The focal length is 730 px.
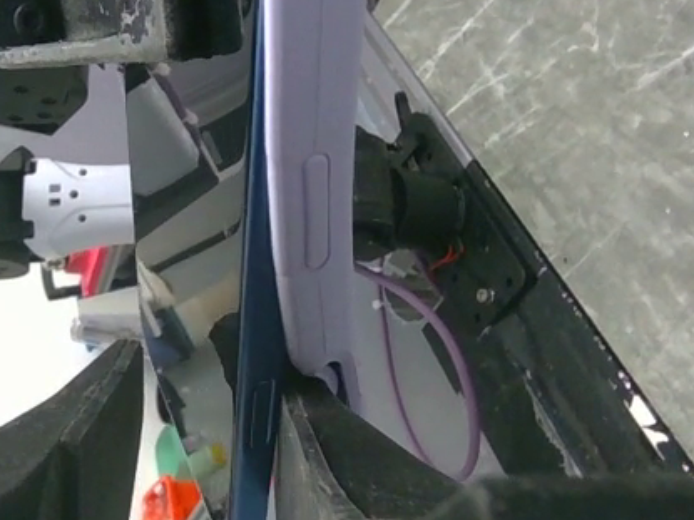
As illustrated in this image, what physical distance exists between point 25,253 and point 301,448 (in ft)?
1.453

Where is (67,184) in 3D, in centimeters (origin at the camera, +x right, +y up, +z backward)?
(-19.3, 5.2, -47.7)

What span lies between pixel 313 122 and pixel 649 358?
417 millimetres

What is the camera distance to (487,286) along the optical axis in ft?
1.829

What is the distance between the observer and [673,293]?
17.61 inches

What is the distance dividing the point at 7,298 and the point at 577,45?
9.549 ft

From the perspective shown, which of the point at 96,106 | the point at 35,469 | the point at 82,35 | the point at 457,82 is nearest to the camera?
the point at 35,469

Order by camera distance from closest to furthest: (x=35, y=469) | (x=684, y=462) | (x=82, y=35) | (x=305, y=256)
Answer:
1. (x=35, y=469)
2. (x=305, y=256)
3. (x=82, y=35)
4. (x=684, y=462)

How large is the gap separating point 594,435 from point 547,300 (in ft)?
0.306

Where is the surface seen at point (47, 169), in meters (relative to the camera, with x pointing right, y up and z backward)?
(-0.208, 0.063, -0.479)

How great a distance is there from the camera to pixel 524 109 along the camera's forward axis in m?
0.554

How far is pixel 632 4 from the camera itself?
19.09 inches

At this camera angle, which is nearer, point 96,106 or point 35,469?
point 35,469

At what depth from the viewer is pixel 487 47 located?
59.2 centimetres

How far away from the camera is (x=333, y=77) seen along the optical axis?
8.4 cm

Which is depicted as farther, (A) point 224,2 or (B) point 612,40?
(B) point 612,40

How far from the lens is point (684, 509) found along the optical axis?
0.118 feet

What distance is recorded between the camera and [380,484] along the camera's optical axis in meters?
0.077

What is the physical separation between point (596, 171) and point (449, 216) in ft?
0.378

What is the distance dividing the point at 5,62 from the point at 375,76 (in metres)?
0.597

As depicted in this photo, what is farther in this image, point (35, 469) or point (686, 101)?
point (686, 101)

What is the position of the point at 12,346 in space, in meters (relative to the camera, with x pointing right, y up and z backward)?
(-1.388, -0.362, -2.834)

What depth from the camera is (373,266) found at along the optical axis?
666 mm
